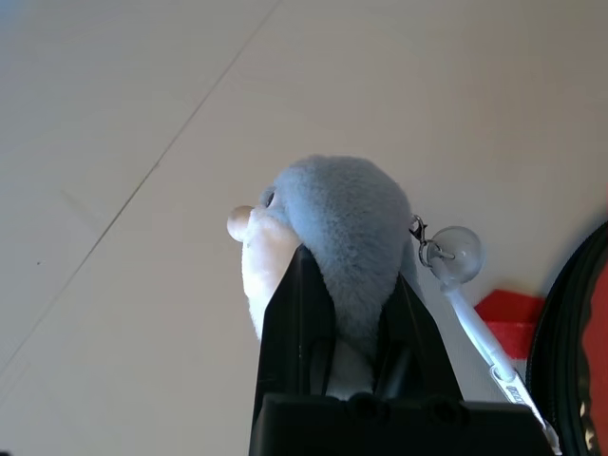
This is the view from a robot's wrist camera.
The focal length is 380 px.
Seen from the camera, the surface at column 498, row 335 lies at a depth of 16.0 centimeters.
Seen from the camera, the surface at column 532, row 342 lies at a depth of 15.1 centimeters.
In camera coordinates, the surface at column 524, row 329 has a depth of 15.5 centimeters.
